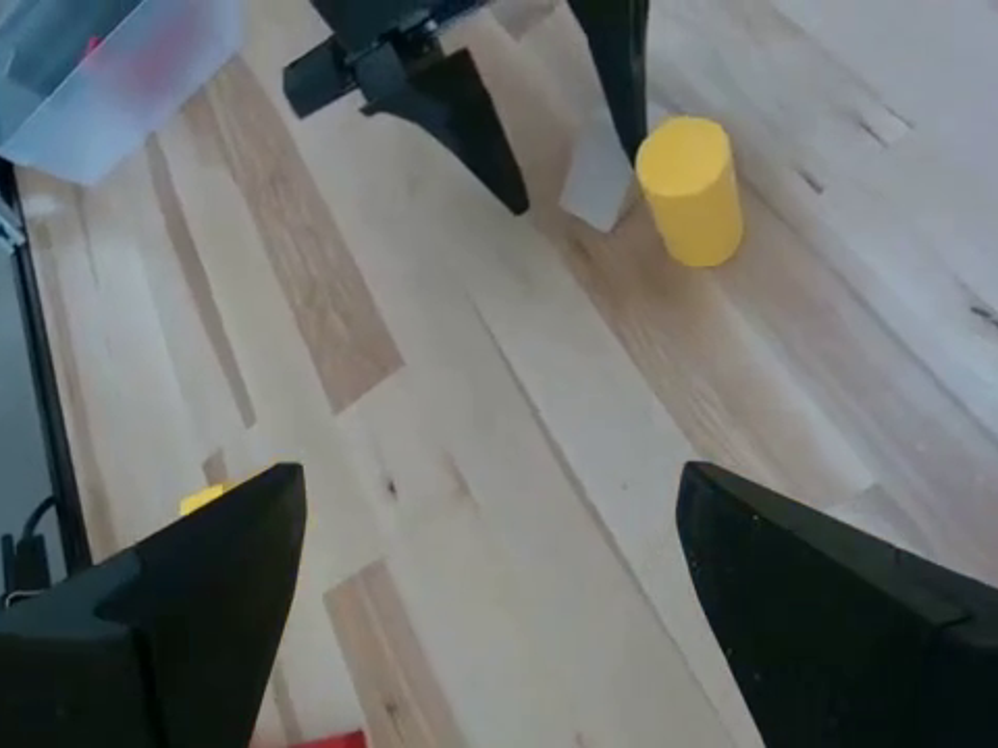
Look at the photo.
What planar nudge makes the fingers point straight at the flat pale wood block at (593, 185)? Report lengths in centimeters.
right by 6.1; up by 3.0
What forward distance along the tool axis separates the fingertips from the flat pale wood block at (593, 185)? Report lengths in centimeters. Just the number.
21.2
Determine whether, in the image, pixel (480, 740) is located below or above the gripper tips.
below
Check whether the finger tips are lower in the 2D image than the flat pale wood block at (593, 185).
yes
